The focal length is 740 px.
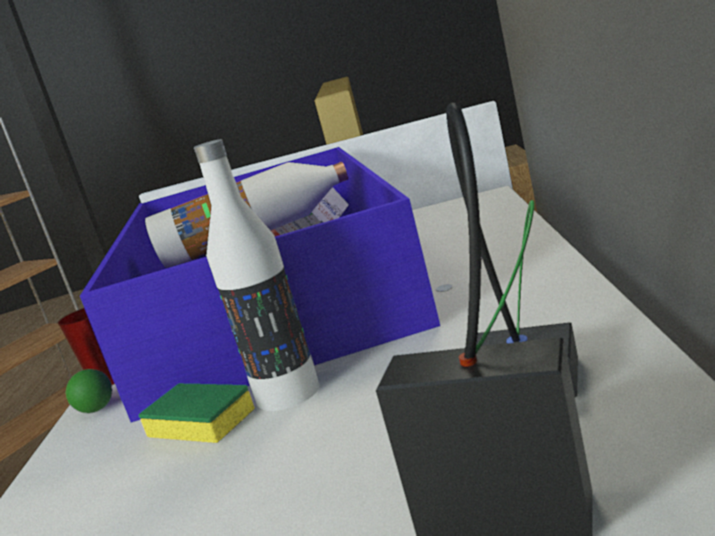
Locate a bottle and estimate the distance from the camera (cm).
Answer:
(255,291), 79.1 cm

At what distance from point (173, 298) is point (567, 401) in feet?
1.706

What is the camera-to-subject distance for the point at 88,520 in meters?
0.718

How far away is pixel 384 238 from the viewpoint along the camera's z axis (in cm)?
89.6

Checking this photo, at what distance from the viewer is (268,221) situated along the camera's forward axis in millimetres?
1125

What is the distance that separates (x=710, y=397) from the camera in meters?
0.644

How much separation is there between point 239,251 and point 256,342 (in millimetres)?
104

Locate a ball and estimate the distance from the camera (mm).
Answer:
[88,390], 933 mm

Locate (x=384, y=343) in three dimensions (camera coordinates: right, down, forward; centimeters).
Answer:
(3.4, 9.5, 93.2)

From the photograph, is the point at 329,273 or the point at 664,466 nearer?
the point at 664,466

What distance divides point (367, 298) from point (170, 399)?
26.2 centimetres

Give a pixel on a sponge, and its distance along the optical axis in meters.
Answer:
(197, 412), 0.809 meters

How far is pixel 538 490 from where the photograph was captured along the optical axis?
52.1 centimetres

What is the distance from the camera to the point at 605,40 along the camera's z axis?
0.875 metres

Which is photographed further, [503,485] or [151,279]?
[151,279]

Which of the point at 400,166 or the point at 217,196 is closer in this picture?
the point at 217,196

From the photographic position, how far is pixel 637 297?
100.3 centimetres

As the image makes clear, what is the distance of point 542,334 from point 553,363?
255 millimetres

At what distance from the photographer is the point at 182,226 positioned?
110.3cm

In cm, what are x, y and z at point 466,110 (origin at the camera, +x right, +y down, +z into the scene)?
(22.1, -31.8, 149.6)
